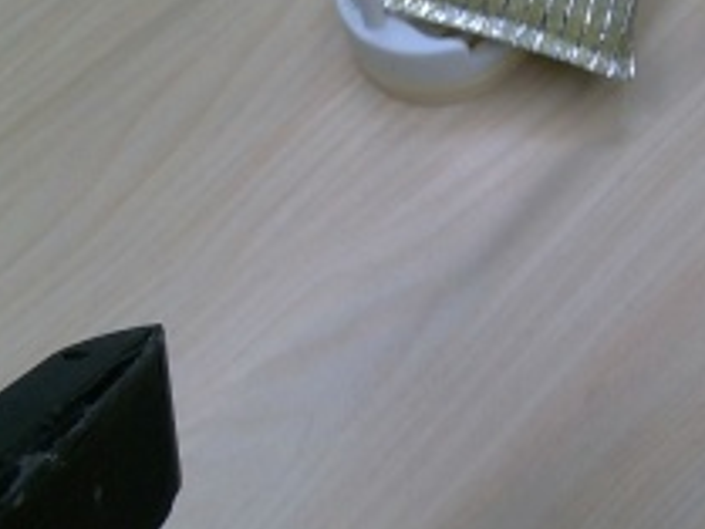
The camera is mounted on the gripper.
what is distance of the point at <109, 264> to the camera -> Close to 26.6 cm.
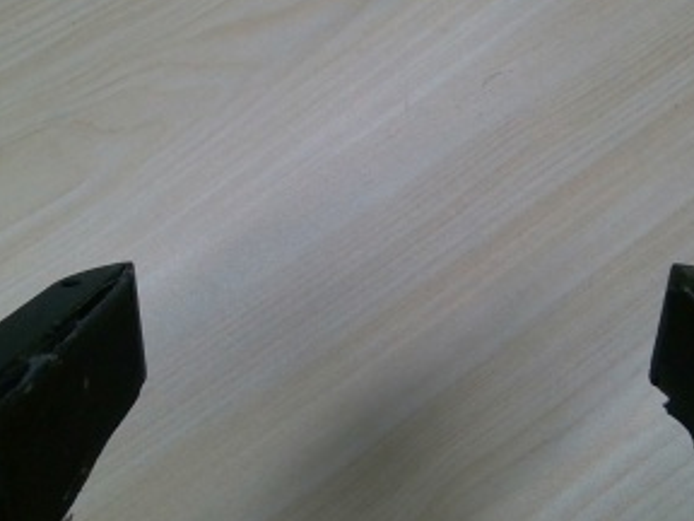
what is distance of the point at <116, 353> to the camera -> Close to 8.1 cm.
